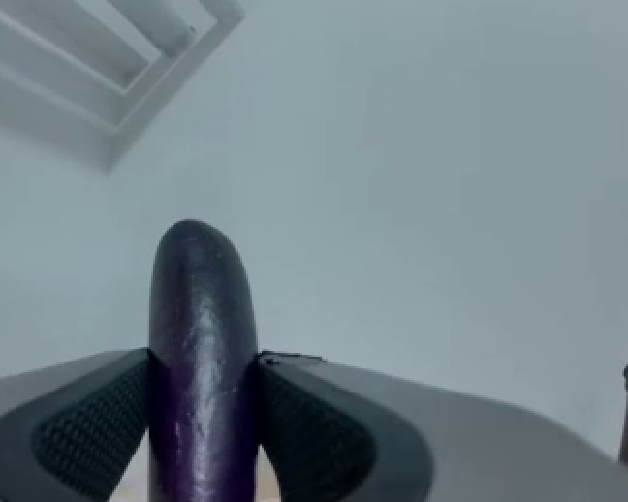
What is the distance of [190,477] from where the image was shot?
81 millimetres

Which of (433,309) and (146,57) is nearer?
(433,309)

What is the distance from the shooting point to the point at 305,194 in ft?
1.909

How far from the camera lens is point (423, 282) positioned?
511 millimetres

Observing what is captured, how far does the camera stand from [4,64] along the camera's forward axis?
391 mm

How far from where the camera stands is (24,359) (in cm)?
49.0

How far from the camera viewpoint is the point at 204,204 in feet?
2.102

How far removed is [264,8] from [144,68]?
18.90 inches

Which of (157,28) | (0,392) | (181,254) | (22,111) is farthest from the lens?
(157,28)

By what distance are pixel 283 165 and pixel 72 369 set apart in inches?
22.65

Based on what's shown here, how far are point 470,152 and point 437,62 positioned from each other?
0.197 metres

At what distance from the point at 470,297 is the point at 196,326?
1.607 ft

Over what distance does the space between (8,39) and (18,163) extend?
402mm

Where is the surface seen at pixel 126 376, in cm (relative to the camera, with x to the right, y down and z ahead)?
(-5.8, 4.5, 8.2)

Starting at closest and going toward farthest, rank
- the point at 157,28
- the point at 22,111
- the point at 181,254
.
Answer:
the point at 181,254
the point at 22,111
the point at 157,28

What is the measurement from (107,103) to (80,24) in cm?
29.1

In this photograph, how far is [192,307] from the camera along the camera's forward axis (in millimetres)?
102

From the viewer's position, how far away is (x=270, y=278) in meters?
0.580

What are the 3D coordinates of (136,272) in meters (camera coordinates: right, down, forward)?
(-0.453, 0.069, 0.671)

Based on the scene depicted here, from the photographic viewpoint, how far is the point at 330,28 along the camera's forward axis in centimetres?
60.7

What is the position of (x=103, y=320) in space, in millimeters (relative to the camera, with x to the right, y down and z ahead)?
(-575, 223, 684)
